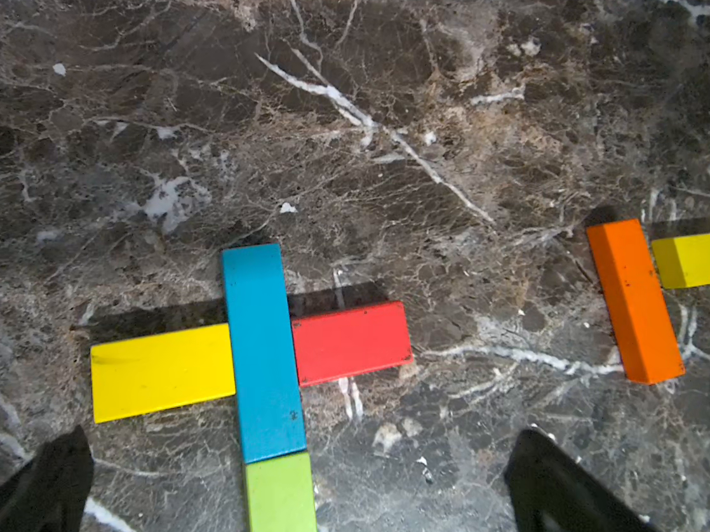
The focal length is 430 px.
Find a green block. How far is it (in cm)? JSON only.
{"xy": [278, 480], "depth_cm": 19.0}
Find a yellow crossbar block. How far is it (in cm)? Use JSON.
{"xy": [151, 374], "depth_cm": 18.7}
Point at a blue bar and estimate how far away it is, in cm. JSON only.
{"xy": [261, 329], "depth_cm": 20.1}
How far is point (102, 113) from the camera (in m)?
0.221
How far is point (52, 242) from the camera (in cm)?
20.3
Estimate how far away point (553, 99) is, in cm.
29.2
